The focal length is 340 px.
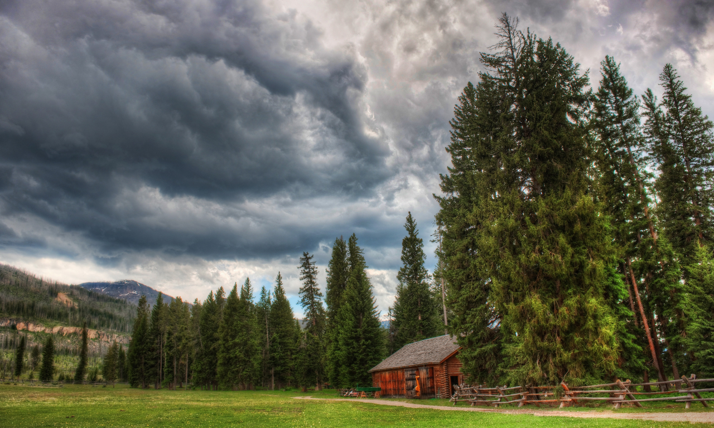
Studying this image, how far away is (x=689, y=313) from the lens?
2130cm

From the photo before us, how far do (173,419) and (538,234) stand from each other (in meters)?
20.9

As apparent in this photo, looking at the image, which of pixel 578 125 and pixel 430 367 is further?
pixel 430 367

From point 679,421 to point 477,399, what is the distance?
13989 mm

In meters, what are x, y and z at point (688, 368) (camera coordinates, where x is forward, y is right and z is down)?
(23.34, 22.68, 10.55)

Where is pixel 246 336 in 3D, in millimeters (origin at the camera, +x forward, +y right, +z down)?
(59281, -19133, 21361)

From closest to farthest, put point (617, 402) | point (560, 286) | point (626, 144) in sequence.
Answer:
point (617, 402) → point (560, 286) → point (626, 144)

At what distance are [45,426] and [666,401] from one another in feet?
90.7

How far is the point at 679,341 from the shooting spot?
923 inches

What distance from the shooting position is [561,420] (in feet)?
40.3

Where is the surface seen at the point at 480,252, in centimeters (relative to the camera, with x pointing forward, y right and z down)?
(2339, 847, 266)

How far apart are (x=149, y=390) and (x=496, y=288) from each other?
62465mm

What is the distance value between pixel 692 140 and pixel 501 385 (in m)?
25.7

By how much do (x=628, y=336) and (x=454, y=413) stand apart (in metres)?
14.3

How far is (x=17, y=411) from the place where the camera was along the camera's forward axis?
17.5 meters

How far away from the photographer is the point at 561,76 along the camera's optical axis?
23359mm

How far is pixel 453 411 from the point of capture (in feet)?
63.0

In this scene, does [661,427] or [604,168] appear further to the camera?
[604,168]

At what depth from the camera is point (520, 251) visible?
69.7 ft

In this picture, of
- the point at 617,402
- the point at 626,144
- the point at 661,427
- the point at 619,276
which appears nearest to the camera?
the point at 661,427

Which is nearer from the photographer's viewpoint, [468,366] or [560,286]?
[560,286]

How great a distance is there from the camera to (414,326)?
46.0 m

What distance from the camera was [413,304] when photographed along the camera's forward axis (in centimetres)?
4616
